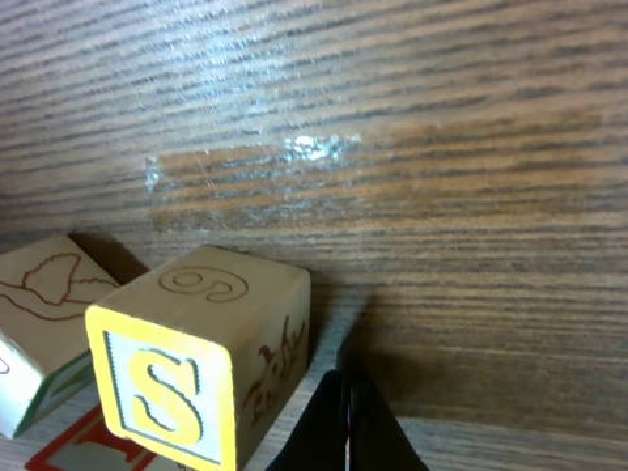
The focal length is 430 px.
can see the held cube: no
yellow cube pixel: (196,353)
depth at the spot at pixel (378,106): 73 millimeters
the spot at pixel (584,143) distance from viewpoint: 62 millimeters
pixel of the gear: not in frame
